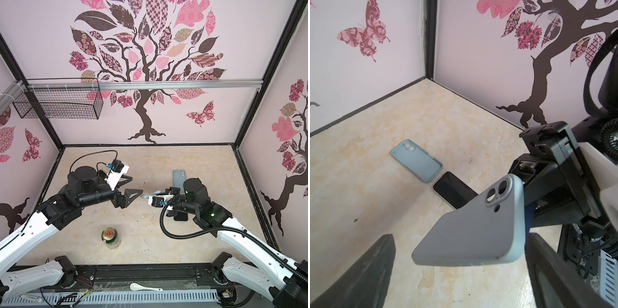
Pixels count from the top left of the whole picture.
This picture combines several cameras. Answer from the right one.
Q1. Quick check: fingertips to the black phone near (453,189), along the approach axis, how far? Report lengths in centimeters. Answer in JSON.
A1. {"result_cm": 30.3}

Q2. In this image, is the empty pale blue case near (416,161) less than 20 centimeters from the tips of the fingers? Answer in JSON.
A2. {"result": false}

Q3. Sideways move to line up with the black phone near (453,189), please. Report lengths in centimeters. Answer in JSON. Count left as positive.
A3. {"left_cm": 1.1}

